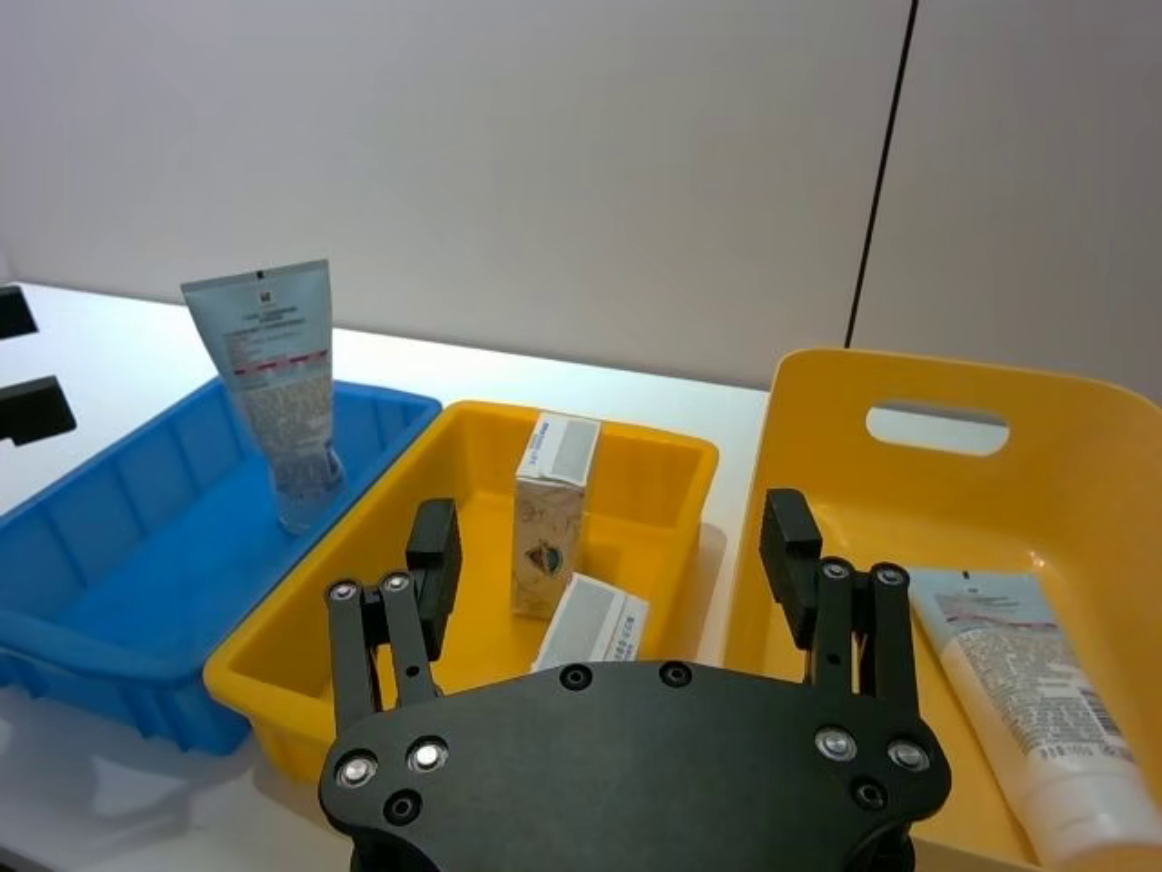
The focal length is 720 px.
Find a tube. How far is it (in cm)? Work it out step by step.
Position in the image: (1059, 754)
Edge pixels: (982, 745), (1093, 692)
Size in pixels = √((1093 - 982)² + (745 - 692)²) = 123 px
Real size ≈ 5.3 cm
Depth = focal length · real size / size in pixels = 720 · 5.3 / 123 = 31.0 cm
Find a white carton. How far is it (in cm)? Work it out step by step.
Position in the image: (563, 444)
Edge pixels: (526, 615), (564, 417)
Size in pixels = √((564 - 526)² + (615 - 417)²) = 202 px
Real size ≈ 10.6 cm
Depth = focal length · real size / size in pixels = 720 · 10.6 / 202 = 37.8 cm
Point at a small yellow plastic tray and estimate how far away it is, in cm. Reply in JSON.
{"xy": [650, 476], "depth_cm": 43.2}
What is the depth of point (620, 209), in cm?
54.0
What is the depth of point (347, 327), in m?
0.694
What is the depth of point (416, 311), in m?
0.658
